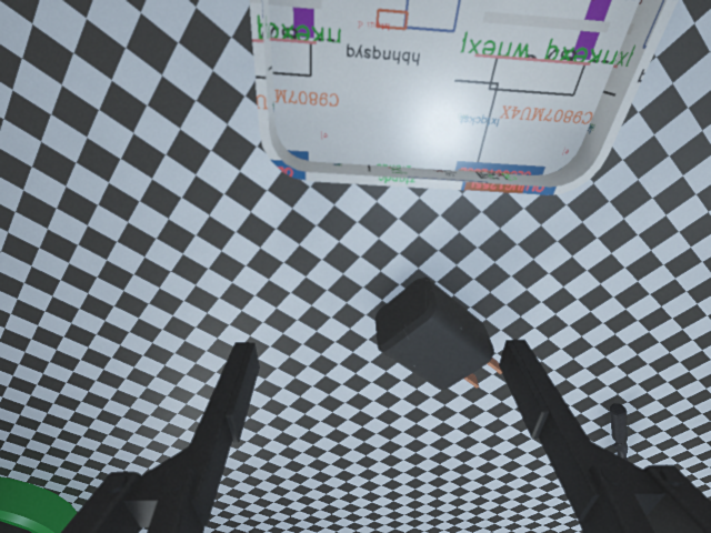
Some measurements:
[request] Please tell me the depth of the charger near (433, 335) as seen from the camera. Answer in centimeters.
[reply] around 13.6 cm
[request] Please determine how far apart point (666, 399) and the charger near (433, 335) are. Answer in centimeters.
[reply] around 15.9 cm
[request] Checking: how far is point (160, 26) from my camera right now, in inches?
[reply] around 4.0 in
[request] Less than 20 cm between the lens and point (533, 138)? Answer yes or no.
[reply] yes
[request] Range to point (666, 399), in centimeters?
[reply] around 19.8 cm
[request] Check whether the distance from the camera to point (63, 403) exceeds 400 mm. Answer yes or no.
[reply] no
